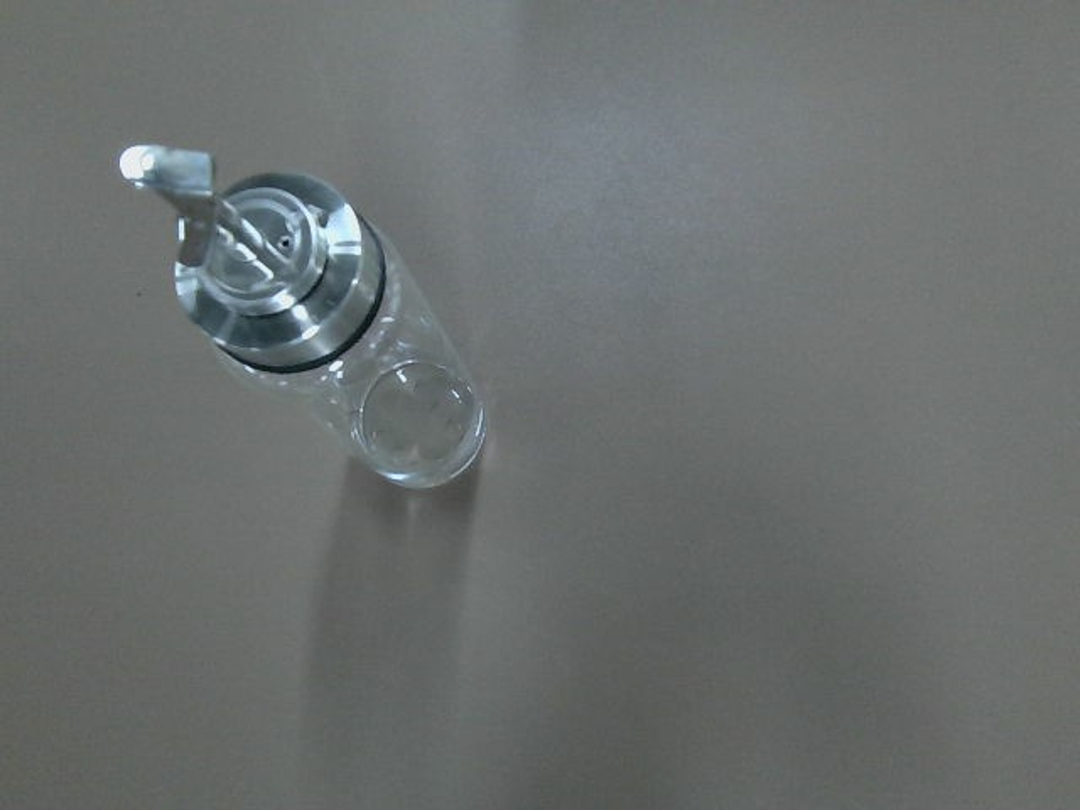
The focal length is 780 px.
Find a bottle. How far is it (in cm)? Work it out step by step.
Pixel: (306, 296)
Edge pixels: (224, 363), (387, 240)
Span in the image = √((387 − 224)² + (363 − 240)²) = 204 px
Physical span ≈ 5.5 cm
Depth = focal length × physical span ÷ span in the image = 780 × 5.5 ÷ 204 = 21.0 cm
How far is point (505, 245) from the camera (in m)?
0.38
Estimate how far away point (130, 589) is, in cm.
34.7
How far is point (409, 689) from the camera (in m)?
0.33
